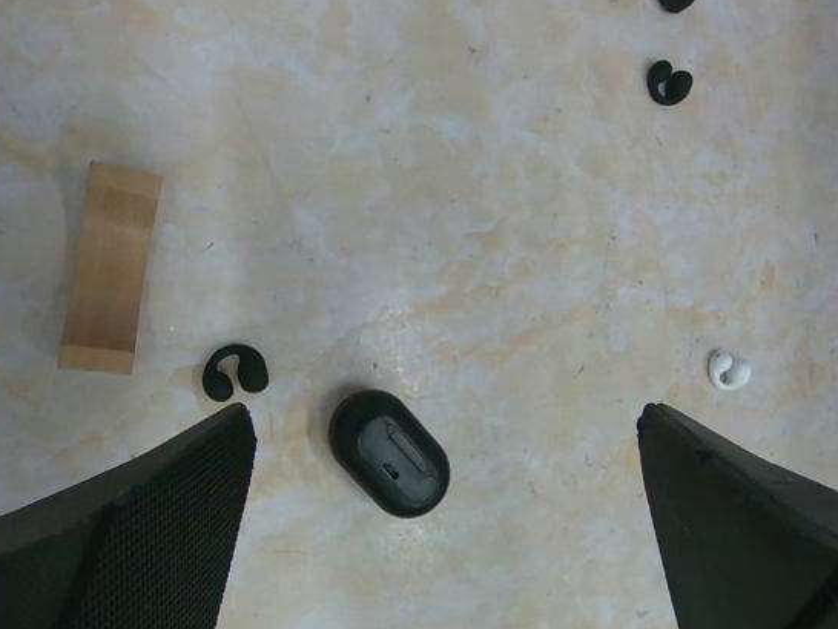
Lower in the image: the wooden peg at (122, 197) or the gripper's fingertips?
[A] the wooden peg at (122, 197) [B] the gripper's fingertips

[B]

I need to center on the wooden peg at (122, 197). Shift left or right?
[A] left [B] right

[A]

